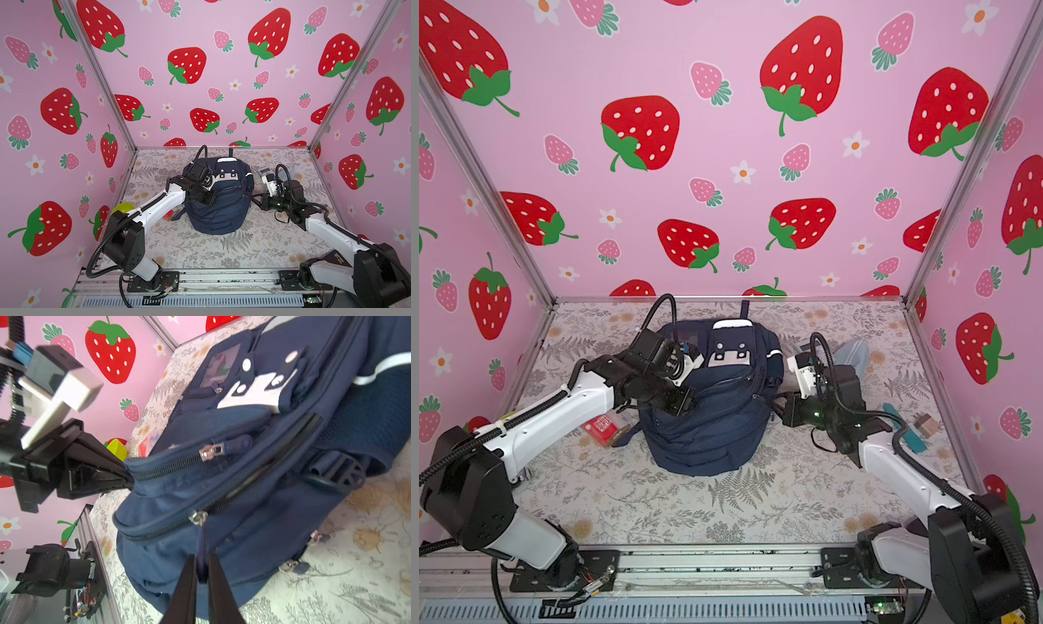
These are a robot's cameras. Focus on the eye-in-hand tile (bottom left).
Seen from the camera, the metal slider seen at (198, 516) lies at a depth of 12.5 cm.
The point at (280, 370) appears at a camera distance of 21.2 cm.
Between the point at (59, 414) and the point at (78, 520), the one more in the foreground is the point at (59, 414).
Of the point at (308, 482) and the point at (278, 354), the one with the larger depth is the point at (278, 354).
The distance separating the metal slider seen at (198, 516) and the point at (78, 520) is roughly 77.4 cm.
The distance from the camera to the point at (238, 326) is 45.7 cm.
